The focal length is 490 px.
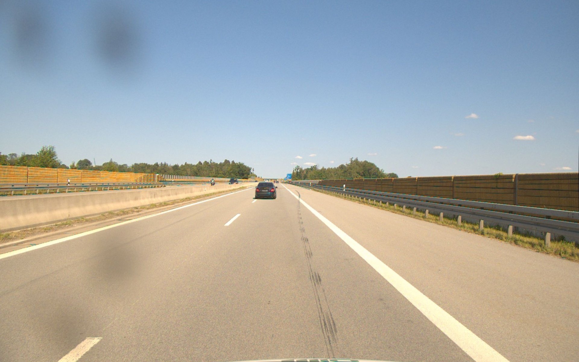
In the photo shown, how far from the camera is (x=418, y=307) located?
19.6ft

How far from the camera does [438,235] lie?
47.1 ft

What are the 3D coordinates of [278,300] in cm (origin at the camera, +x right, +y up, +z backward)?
(-20, -150, -631)

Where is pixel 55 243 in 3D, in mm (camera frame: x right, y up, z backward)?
(-5642, -1485, -11528)

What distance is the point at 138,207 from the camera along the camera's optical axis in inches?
951

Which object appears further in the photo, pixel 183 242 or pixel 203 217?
pixel 203 217

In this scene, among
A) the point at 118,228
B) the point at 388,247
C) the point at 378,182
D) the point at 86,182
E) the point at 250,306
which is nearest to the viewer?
the point at 250,306

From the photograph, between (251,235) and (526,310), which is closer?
(526,310)

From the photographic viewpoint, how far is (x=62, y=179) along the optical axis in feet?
166

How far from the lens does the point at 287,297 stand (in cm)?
651

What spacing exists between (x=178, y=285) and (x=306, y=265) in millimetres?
2588

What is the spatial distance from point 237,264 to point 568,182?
10.3 metres

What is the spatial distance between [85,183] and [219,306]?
170 ft

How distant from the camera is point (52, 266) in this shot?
8550 mm

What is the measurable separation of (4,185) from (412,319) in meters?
39.6

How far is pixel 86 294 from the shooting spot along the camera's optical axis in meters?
6.48

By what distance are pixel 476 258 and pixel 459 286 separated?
3.06 metres

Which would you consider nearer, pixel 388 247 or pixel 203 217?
pixel 388 247

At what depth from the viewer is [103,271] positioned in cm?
804

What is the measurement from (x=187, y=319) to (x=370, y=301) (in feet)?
7.68

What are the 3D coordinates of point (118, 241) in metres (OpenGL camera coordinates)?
(-4.38, -1.50, -12.11)

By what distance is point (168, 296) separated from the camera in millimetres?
6445

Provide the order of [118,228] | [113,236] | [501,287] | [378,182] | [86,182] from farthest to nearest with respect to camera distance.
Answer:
1. [86,182]
2. [378,182]
3. [118,228]
4. [113,236]
5. [501,287]
